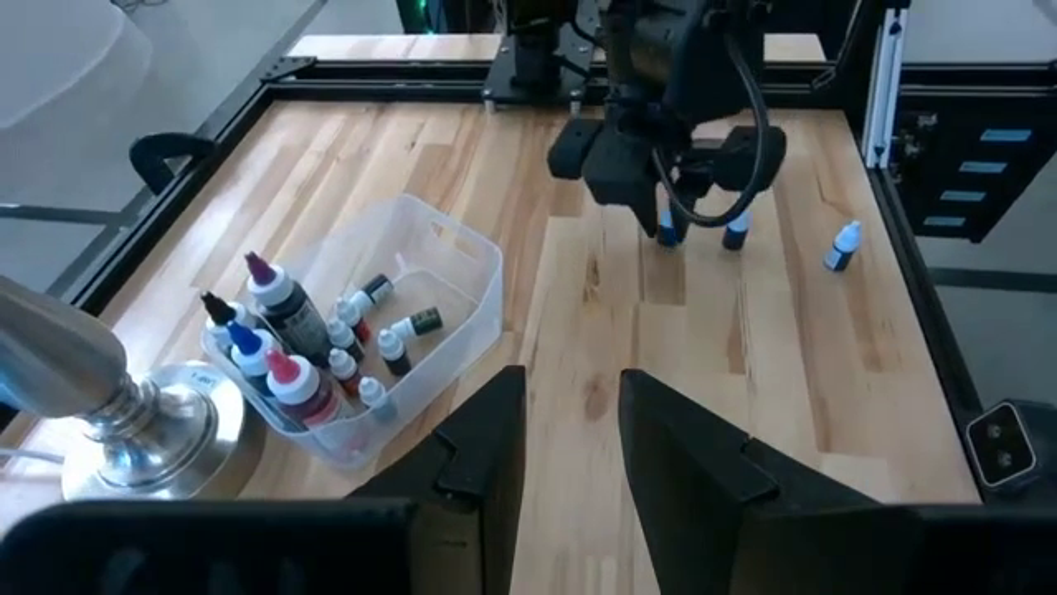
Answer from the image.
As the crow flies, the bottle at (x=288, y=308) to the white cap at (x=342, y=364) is 5.6cm.
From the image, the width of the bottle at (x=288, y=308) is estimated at 3.3cm.
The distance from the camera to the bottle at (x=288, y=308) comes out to 38.0cm.
